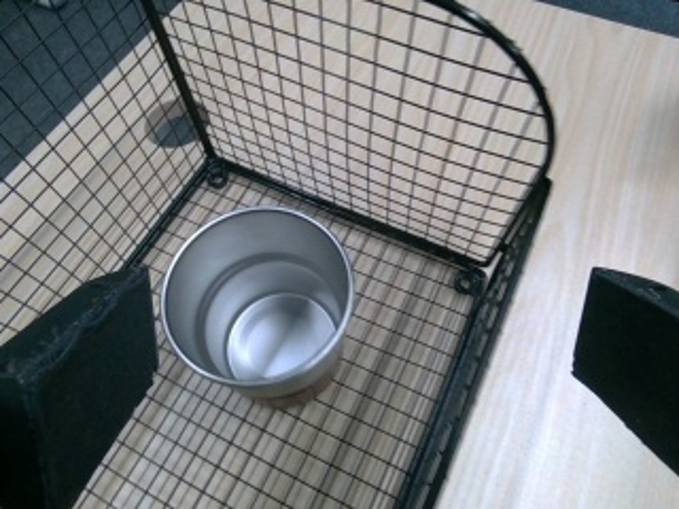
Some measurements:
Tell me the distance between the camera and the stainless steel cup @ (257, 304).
26.3 cm

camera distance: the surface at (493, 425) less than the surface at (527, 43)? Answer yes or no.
yes

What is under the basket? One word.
Table

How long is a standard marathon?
A standard marathon is about 42.2 kilometres long.

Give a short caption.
Empty metal cup in a wire basket

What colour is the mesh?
The mesh is black.

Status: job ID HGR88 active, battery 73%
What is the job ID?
HGR88

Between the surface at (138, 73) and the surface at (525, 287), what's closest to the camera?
the surface at (525, 287)

